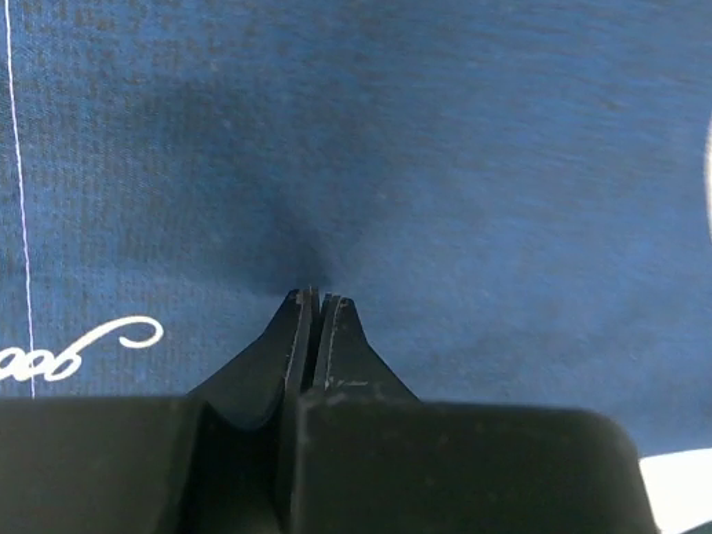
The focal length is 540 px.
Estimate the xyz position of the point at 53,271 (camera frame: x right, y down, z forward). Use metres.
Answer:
(-0.073, 0.001, 0.127)

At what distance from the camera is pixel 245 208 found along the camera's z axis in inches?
5.22

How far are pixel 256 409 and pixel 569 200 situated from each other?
0.402 feet

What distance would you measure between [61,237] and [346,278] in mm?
73

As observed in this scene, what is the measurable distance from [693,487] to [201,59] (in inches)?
13.89

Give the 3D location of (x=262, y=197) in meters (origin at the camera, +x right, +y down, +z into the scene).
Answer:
(-0.023, -0.017, 0.132)

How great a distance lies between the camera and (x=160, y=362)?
152 mm

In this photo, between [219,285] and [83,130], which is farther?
[219,285]

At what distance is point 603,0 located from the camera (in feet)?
0.420

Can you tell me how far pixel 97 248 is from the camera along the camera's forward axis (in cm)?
12.7

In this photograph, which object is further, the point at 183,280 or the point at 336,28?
the point at 183,280

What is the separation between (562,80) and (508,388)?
114mm

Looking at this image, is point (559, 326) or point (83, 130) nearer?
point (83, 130)

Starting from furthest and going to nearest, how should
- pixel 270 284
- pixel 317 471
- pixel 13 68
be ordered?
pixel 270 284
pixel 13 68
pixel 317 471

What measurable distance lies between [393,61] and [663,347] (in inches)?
6.45

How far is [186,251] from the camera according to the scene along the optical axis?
0.134 m

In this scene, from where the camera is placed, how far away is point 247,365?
9.4 centimetres

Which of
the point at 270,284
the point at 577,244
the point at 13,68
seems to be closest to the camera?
the point at 13,68

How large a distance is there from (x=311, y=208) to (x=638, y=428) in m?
0.193

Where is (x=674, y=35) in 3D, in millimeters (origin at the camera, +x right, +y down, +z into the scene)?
(82, -60, 138)

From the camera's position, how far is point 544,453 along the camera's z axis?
3.2cm

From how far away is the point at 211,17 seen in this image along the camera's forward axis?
0.107 m

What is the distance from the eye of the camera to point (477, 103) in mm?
135
